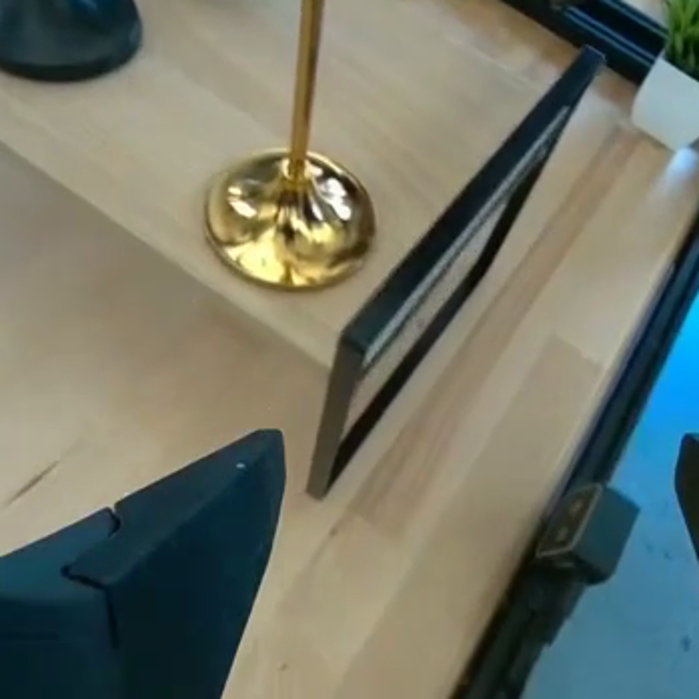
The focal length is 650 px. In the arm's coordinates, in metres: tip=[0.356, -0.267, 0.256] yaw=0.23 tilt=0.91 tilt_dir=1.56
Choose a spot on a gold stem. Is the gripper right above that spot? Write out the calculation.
Gold stem: at (303, 147)
Spot straight below the gripper: (288, 631)
Offset right in the picture ≈ -0.033 m (as if seen from straight overhead; perspective puts the point's pixel right of the landing spot)
Offset up in the picture ≈ 0.136 m
Picture right, in the arm's axes = (cos(yaw), sin(yaw)) = (cos(0.23), sin(0.23)) = (0.974, 0.228)
Picture up, in the arm's axes = (-sin(yaw), cos(yaw)) = (-0.228, 0.974)
Move = offset right × picture right + offset up × picture up = -0.033 × (0.974, 0.228) + 0.136 × (-0.228, 0.974) = (-0.063, 0.125) m
Goal = tip + move = (0.356, -0.267) + (-0.063, 0.125) = (0.293, -0.142) m
Length of the move = √((-0.063)² + 0.125²) = 0.140 m
Lined up (within 0.02 m)? 0.140 ≥ 0.02, so no
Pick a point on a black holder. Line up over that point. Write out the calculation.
Black holder: at (49, 29)
Spot straight below the gripper: (288, 631)
Offset right in the picture ≈ -0.136 m
Offset up in the picture ≈ 0.199 m
Picture right, in the arm's axes = (cos(yaw), sin(yaw)) = (cos(0.23), sin(0.23)) = (0.974, 0.228)
Picture up, in the arm's axes = (-sin(yaw), cos(yaw)) = (-0.228, 0.974)
Move = offset right × picture right + offset up × picture up = -0.136 × (0.974, 0.228) + 0.199 × (-0.228, 0.974) = (-0.178, 0.163) m
Goal = tip + move = (0.356, -0.267) + (-0.178, 0.163) = (0.178, -0.104) m
Length of the move = √((-0.178)² + 0.163²) = 0.241 m
Lined up already (within 0.02 m)? 0.241 ≥ 0.02, so no
